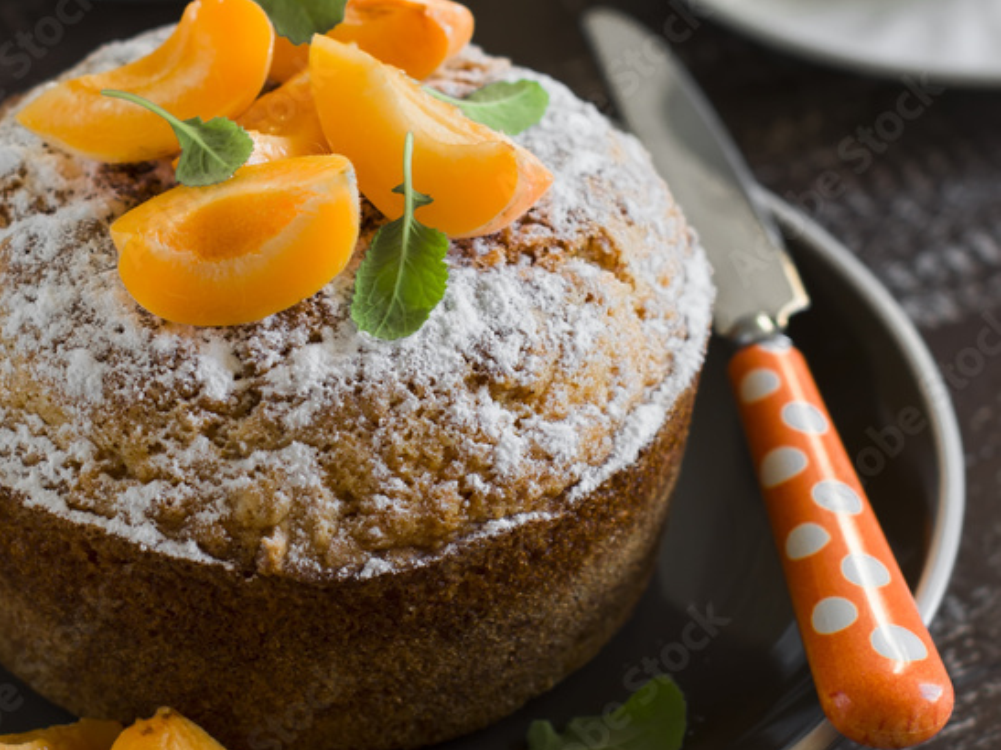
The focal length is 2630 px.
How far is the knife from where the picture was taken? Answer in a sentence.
As far as I can tell, the knife is 0.522 m from the camera.
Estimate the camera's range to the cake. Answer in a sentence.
Measured from the camera, the cake is 0.468 m away.
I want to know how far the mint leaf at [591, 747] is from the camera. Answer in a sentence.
The estimated depth of the mint leaf at [591, 747] from the camera is 0.485 m.
